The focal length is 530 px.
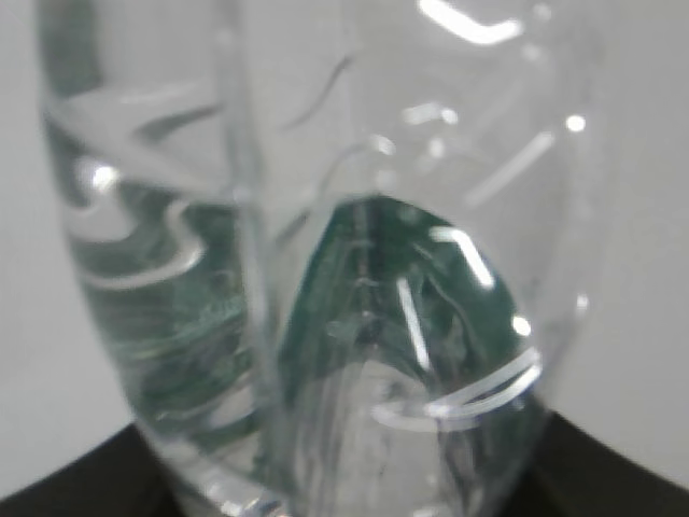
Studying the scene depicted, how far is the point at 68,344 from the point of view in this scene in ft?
1.174

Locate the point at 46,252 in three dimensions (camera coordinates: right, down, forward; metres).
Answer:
(-0.192, 0.008, 0.341)

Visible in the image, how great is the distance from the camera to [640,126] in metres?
0.306

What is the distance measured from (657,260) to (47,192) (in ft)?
1.205

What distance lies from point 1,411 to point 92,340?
81 mm

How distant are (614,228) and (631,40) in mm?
113

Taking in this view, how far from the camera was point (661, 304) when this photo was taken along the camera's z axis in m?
0.292

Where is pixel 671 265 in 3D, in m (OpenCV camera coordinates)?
(0.178, 0.014, 0.292)

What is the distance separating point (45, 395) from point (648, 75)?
1.350 ft

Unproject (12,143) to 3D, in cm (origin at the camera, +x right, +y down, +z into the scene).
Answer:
(-19.6, -5.6, 31.2)

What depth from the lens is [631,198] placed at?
0.303 meters

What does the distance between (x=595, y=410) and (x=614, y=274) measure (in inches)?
3.05

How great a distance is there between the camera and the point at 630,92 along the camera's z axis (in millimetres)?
312

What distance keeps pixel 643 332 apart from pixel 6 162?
373 mm

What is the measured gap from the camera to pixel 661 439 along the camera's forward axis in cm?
28.6

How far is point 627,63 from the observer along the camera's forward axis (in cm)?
31.5

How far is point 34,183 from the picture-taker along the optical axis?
329mm

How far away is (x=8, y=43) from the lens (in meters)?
0.308
